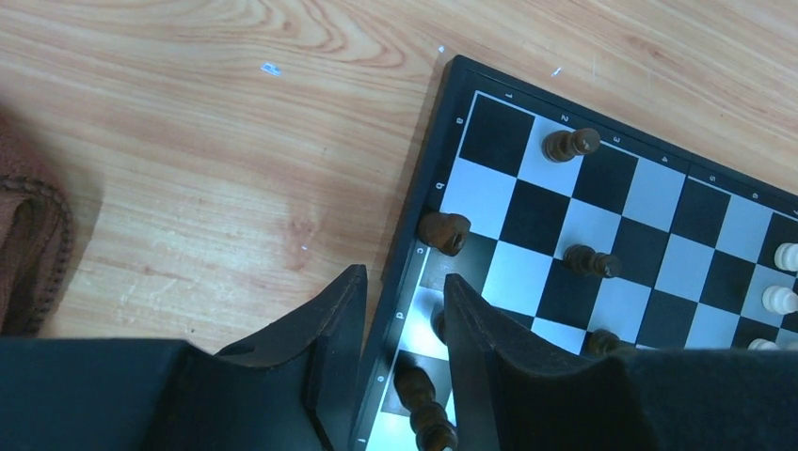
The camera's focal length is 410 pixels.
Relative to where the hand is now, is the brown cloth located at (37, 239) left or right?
left

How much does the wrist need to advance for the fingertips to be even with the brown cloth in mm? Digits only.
14

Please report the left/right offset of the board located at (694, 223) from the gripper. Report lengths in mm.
right 158

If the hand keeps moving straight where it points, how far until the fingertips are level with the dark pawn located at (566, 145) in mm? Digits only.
67

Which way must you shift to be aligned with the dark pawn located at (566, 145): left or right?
right

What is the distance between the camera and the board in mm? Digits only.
221

